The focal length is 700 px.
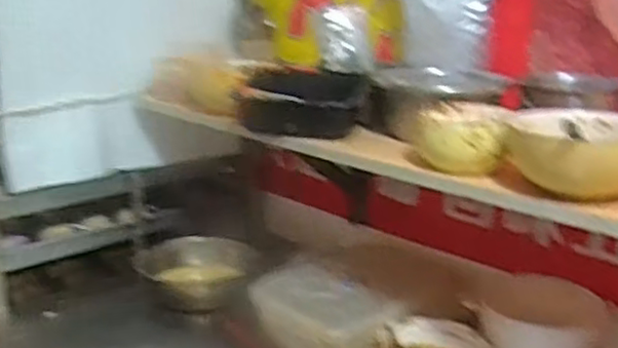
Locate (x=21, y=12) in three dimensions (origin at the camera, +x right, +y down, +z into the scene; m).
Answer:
(-0.499, -0.279, 1.215)

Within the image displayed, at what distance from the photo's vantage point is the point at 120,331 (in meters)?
1.46

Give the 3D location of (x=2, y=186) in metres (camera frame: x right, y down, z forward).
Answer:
(-0.555, 0.022, 1.267)

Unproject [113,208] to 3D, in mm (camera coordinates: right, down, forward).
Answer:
(-445, 80, 1593)

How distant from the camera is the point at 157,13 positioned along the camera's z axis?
1383 mm

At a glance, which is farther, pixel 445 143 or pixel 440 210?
pixel 440 210

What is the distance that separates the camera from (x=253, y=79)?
1.08m

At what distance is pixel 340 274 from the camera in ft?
3.96

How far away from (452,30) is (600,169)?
0.47 m

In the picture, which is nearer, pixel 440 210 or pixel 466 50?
pixel 466 50

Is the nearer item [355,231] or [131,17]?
[131,17]

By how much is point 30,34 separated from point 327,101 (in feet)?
1.87

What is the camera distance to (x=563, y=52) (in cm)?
110.8

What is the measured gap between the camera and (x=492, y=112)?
0.92 metres

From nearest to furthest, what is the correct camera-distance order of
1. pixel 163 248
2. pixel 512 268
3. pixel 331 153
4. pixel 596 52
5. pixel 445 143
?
1. pixel 445 143
2. pixel 331 153
3. pixel 596 52
4. pixel 512 268
5. pixel 163 248

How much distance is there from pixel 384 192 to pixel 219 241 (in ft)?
1.16

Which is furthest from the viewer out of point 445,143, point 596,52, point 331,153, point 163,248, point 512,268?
point 163,248

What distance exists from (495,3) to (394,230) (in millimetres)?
495

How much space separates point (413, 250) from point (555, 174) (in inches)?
18.67

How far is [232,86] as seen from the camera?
3.530 feet

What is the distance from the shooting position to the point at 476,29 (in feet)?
3.69

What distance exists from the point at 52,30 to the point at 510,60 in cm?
80.7

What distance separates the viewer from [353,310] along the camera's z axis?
109.0cm
